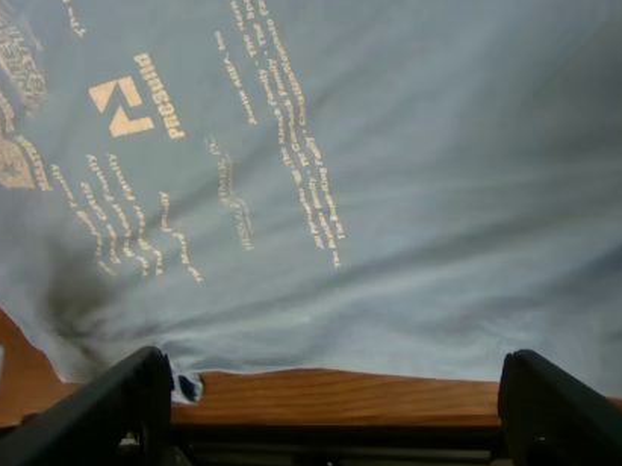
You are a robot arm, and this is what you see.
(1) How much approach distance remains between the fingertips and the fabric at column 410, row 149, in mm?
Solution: 176 mm
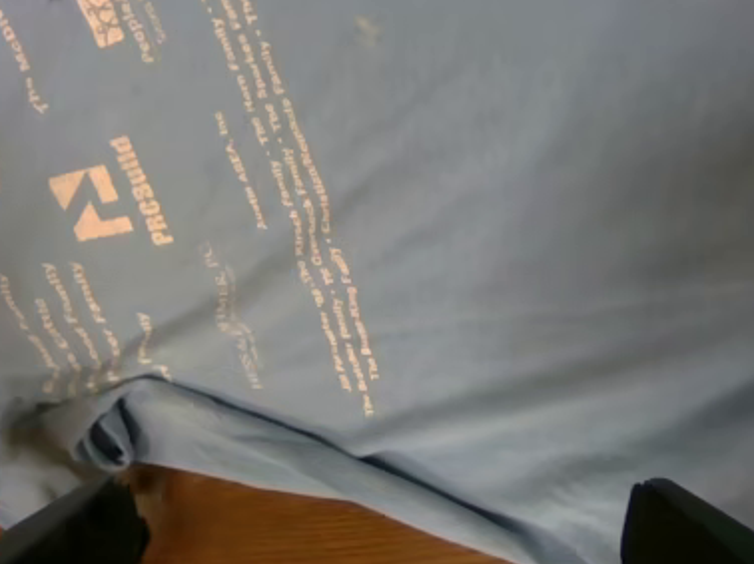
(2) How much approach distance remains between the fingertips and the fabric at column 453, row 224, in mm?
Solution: 177 mm
